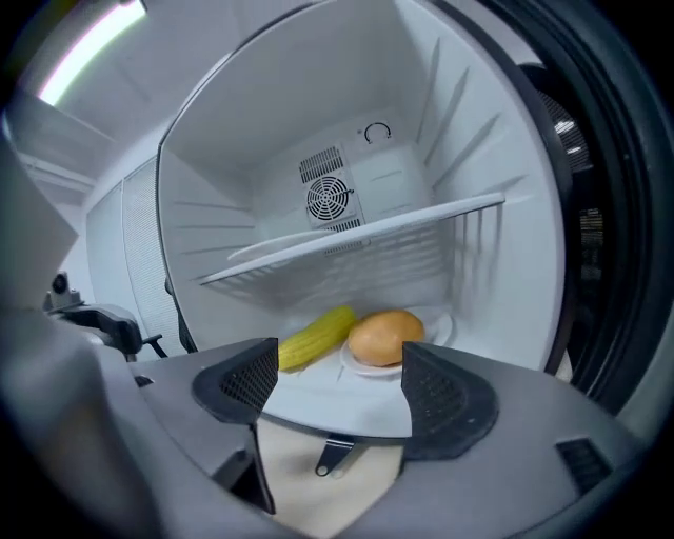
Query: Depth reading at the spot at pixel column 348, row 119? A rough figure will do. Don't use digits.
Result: Twenty-three centimetres.
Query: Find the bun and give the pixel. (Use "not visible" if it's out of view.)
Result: column 387, row 338
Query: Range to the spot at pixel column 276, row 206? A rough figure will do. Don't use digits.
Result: Thirty-two centimetres.
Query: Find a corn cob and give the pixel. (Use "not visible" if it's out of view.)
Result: column 317, row 336
